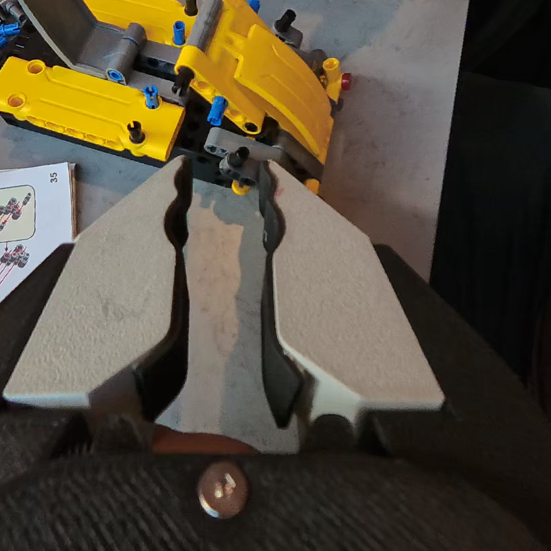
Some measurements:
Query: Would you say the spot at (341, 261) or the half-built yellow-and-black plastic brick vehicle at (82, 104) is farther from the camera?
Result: the half-built yellow-and-black plastic brick vehicle at (82, 104)
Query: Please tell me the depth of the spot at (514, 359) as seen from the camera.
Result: 0.32 meters
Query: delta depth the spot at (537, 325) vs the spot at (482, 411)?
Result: 0.24 meters
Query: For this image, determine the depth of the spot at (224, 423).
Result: 0.16 meters
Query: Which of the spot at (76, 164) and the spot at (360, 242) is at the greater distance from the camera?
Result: the spot at (76, 164)
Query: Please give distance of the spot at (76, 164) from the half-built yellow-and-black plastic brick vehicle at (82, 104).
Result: 0.03 meters
